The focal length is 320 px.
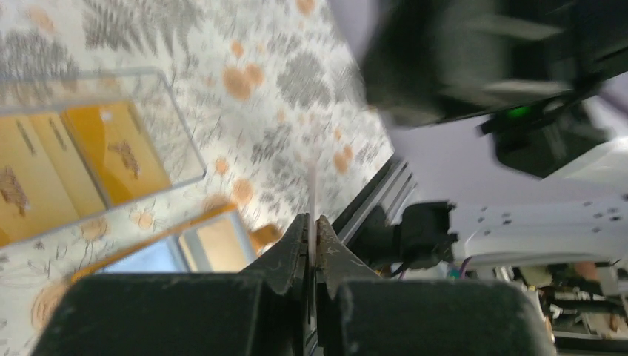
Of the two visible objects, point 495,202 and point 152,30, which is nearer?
point 152,30

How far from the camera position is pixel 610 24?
0.568 feet

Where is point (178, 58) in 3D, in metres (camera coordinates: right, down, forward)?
(-0.151, -0.134, 0.347)

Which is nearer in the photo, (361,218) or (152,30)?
(152,30)

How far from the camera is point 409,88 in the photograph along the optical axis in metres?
0.110

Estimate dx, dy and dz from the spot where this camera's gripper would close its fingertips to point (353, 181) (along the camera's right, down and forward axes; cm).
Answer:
(7.0, -1.9, 41.7)

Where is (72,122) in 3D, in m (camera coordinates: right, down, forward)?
(-0.188, -0.045, 0.243)

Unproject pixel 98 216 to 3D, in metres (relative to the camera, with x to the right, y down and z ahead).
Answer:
(-0.169, 0.027, 0.245)

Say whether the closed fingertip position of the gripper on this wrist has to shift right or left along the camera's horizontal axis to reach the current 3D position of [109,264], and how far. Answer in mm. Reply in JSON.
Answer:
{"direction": "left", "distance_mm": 155}

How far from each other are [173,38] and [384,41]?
12.81 inches

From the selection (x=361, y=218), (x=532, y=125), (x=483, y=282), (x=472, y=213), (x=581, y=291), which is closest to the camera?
(x=483, y=282)

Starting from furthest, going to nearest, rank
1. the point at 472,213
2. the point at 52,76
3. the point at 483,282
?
the point at 472,213 > the point at 52,76 > the point at 483,282

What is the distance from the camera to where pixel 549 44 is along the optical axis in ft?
0.405

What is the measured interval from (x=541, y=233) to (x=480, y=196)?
1.179 ft

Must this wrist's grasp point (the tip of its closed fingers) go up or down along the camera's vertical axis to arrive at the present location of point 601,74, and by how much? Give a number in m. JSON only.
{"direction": "up", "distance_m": 0.083}

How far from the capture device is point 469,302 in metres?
0.032

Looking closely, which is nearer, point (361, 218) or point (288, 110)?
point (288, 110)

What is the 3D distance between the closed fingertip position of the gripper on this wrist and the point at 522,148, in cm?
18.9

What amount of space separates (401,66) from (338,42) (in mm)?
614

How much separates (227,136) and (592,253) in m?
0.445

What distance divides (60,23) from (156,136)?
116 mm

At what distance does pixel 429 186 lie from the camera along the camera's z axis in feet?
2.543

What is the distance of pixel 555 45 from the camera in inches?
4.90

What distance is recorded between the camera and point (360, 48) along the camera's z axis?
2.287 feet

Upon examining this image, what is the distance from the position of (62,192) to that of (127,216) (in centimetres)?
5.2

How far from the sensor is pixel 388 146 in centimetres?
71.9

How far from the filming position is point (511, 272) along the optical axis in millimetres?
1280
